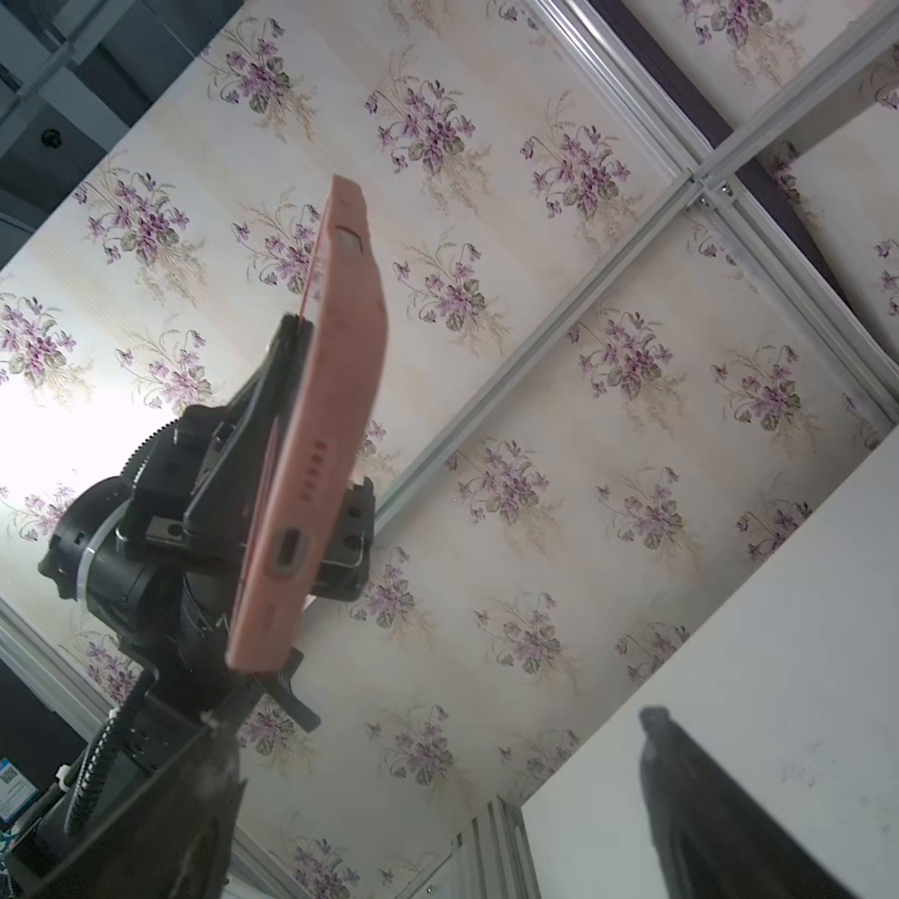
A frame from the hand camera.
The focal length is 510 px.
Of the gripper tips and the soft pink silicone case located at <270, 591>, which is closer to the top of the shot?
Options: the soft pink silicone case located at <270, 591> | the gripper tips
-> the soft pink silicone case located at <270, 591>
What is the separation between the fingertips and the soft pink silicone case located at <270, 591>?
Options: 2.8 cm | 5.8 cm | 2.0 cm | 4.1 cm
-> 4.1 cm
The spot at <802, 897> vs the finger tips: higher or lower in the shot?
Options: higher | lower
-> lower
